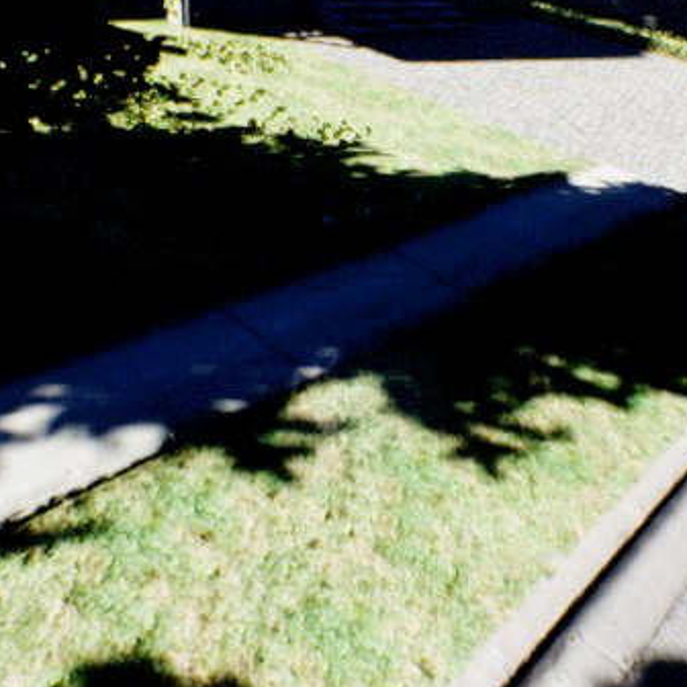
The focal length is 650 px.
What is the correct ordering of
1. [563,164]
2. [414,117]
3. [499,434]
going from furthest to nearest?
[414,117] → [563,164] → [499,434]

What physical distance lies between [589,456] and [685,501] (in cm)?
65

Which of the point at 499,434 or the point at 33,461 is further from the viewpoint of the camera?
the point at 499,434

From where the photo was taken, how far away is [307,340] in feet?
16.2

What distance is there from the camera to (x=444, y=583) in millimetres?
3435

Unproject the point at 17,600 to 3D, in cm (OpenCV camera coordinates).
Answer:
(-142, 111, 330)

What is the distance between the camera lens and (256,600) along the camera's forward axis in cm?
334

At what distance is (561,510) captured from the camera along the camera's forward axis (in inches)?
151

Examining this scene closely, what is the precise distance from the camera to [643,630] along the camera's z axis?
134 inches

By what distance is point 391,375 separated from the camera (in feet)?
15.4

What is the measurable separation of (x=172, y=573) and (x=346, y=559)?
83 centimetres

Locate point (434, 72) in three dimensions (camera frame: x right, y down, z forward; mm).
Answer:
(1802, -5359, 12222)

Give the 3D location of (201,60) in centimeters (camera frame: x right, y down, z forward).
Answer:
(-245, -496, 1121)

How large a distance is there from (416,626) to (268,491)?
1.07 metres

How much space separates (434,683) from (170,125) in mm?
7377

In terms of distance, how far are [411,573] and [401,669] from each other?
18.5 inches

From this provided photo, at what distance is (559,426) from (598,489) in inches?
21.0

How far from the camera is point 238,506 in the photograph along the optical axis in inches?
148

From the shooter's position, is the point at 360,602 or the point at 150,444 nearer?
the point at 360,602

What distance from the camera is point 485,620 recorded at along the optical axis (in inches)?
130

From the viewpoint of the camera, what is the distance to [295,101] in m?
9.91

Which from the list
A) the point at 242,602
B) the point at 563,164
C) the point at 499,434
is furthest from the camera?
the point at 563,164

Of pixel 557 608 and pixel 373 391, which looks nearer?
pixel 557 608
